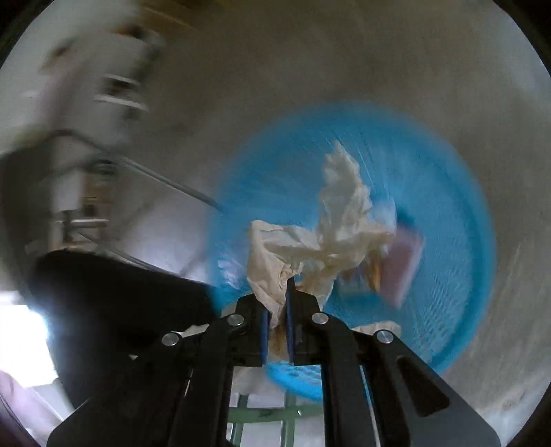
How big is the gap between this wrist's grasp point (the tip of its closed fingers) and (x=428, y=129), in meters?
0.322

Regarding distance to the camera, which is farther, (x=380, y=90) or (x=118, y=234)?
(x=118, y=234)

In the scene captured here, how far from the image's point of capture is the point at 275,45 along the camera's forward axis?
1.334 ft

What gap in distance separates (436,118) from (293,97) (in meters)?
0.287

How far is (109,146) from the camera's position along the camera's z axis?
1.211 metres

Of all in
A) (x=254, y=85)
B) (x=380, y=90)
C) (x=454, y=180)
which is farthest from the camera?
(x=254, y=85)

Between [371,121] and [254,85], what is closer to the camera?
[371,121]

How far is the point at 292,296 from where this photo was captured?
94 mm

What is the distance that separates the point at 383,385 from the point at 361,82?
42.1 cm

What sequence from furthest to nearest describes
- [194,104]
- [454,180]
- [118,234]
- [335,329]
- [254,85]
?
[118,234] → [194,104] → [254,85] → [454,180] → [335,329]

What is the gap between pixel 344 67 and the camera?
1.020 feet

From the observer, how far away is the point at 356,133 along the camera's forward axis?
0.313 meters

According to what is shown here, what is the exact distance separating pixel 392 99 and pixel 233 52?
0.544 meters

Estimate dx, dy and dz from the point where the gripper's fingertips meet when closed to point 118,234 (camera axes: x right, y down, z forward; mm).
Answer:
(-1059, 20, 1017)

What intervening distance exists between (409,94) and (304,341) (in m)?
0.384

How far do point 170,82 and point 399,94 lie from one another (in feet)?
3.449

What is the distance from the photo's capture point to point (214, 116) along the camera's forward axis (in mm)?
557

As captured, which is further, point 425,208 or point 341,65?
point 341,65

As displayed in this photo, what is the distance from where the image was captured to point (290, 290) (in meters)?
0.098

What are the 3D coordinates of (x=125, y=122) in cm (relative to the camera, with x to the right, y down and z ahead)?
(-109.9, -76.3, 112.1)

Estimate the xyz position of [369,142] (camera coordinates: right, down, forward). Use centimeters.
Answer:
(15.4, -13.7, 30.0)

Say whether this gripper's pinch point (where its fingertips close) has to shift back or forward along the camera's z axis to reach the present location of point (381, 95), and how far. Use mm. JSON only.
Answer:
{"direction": "forward", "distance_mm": 150}

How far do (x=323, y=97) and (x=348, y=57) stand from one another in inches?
4.35

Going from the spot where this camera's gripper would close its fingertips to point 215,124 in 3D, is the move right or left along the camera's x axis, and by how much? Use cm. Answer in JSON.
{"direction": "left", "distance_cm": 17.4}

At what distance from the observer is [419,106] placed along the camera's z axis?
242mm

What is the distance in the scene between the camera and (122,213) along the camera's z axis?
1.086 metres

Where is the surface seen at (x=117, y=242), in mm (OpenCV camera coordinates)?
(-1097, 116, 1173)
